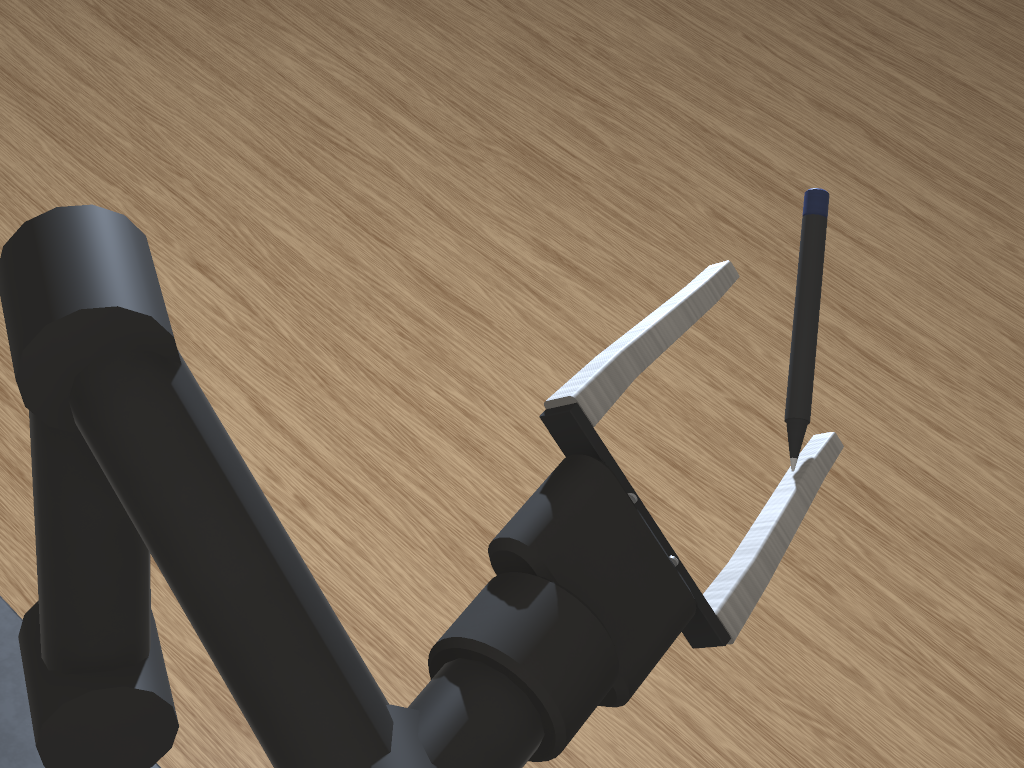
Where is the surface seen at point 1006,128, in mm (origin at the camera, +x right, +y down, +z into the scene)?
(840, -434, 3625)

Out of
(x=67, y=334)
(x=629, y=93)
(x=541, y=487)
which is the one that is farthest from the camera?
(x=629, y=93)

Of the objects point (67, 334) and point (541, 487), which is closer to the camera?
point (67, 334)

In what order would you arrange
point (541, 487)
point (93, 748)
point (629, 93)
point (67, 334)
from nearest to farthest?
1. point (67, 334)
2. point (541, 487)
3. point (93, 748)
4. point (629, 93)

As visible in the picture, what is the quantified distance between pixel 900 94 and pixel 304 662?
303.5cm

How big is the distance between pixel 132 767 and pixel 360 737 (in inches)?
9.10

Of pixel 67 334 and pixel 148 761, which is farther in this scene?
pixel 148 761

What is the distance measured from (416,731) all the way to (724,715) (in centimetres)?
171.5

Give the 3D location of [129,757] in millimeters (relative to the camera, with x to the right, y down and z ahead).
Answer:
(-175, 171, 974)

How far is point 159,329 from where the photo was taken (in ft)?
2.71

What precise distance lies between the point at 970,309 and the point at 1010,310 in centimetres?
6.3

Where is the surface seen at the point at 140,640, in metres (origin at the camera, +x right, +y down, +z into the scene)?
(-0.166, 0.115, 0.955)

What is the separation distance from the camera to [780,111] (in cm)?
357.6

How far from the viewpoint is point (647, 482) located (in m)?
2.78

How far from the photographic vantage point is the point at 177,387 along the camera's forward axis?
829 mm

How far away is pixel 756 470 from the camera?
283.0 cm

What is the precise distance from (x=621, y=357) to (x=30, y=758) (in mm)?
444

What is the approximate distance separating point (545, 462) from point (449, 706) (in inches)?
78.00

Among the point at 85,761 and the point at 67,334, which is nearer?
the point at 67,334

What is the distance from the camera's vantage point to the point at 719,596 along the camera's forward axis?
3.037 feet

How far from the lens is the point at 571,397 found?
88.2 centimetres

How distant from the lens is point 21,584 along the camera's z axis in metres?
2.50

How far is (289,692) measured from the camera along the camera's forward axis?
0.79 metres
